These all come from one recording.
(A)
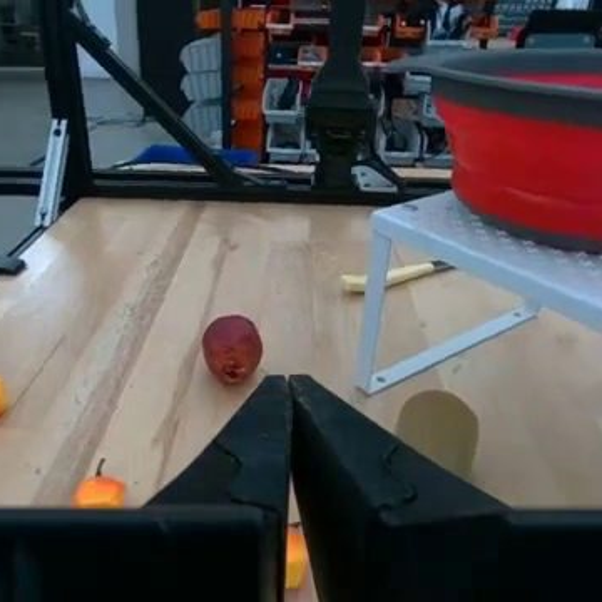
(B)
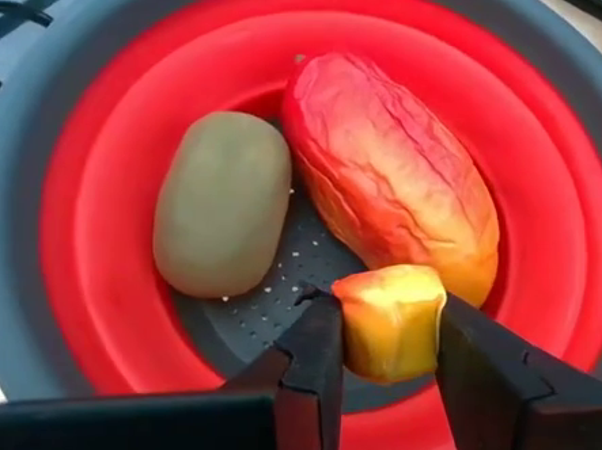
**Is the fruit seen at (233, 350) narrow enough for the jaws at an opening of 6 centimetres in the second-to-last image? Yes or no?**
yes

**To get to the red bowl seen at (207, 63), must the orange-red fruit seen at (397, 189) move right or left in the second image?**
left

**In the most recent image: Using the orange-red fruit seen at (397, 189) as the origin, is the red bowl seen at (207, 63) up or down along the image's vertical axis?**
up

